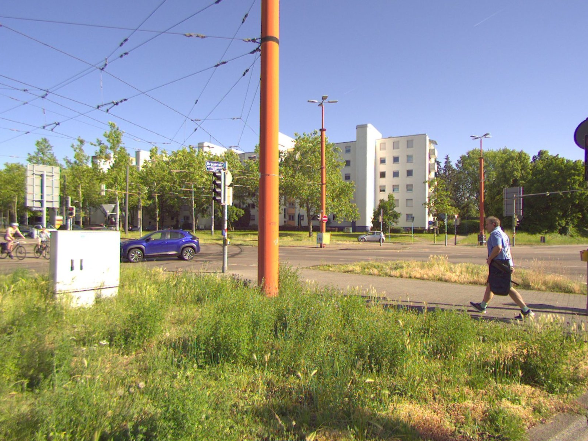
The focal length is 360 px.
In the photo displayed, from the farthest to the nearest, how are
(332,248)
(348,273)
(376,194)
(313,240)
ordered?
(376,194)
(313,240)
(332,248)
(348,273)

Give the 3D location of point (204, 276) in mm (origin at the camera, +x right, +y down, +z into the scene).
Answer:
(-1885, 1141, 7584)

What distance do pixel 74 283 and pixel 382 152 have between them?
71791 mm

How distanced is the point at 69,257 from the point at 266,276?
3.68 metres

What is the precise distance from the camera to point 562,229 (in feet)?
198

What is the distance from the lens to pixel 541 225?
192 ft

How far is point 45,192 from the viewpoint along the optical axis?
29409 millimetres

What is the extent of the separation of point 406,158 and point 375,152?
6.24m

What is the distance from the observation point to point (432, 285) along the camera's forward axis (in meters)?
9.53

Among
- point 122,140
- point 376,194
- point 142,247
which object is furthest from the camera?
point 376,194

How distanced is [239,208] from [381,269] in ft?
215

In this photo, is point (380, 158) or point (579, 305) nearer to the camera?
point (579, 305)

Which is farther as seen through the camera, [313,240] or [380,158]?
[380,158]

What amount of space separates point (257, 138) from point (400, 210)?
222 feet

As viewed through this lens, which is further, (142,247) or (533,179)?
(533,179)

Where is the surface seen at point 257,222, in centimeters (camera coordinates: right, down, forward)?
(-79, 5, 770)

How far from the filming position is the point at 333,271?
12.4 m

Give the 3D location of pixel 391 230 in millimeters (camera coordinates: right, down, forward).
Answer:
(17045, 1677, 63204)

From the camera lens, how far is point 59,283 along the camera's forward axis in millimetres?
6393

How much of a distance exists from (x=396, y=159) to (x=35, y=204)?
6082cm

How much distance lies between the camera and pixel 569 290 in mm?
9108

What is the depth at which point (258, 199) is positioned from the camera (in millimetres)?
7607

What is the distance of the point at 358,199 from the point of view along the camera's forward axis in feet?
234
